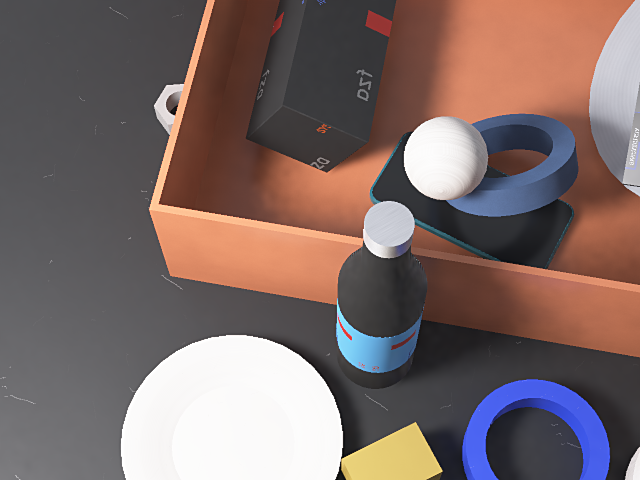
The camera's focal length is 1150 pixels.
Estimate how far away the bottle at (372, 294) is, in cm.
75.8
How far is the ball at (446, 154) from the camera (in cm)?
83.1
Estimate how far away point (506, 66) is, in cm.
99.6
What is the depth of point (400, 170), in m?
0.945
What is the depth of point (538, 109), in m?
0.978
